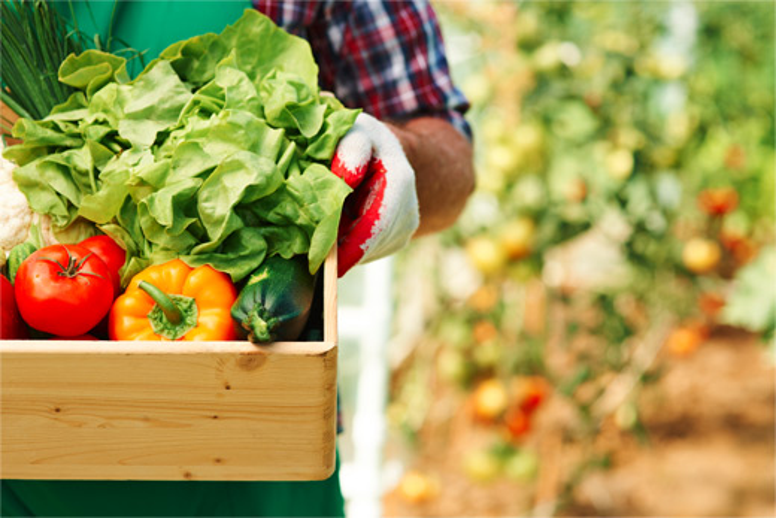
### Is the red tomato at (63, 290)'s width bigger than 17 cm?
no

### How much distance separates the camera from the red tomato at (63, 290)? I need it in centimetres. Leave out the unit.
93.1

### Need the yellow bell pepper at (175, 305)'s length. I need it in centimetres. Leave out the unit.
9.4

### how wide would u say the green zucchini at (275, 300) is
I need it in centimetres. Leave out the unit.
5.1

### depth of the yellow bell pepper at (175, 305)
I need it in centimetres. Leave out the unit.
95.8

